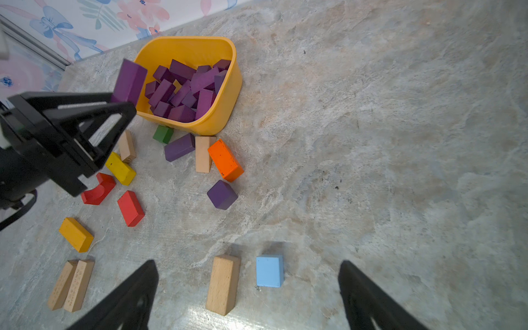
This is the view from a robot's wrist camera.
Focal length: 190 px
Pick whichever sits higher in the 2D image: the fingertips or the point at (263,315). In the 2D image, the fingertips appear higher than the point at (263,315).
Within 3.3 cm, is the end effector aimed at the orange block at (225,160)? no
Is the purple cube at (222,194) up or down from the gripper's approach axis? In gripper coordinates, the vertical direction toward the purple cube at (222,194) is down.
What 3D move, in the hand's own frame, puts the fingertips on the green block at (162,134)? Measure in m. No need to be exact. It's 0.19 m left, 0.03 m down and 0.31 m forward in the gripper's frame.
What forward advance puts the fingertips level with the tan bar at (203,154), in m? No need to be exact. Roughly 0.26 m.
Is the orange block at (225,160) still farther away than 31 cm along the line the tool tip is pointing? no
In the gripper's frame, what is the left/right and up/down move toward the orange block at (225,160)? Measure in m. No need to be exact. Go 0.05 m left and 0.04 m down.
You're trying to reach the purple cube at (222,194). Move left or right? Hmm, left.
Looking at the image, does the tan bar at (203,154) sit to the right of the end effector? no
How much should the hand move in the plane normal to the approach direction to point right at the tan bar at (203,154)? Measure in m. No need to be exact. The in-plane displacement from the gripper axis to the tan bar at (203,154) amounts to 0.09 m left and 0.05 m down.
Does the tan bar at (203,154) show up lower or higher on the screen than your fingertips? The tan bar at (203,154) is higher in the photo.
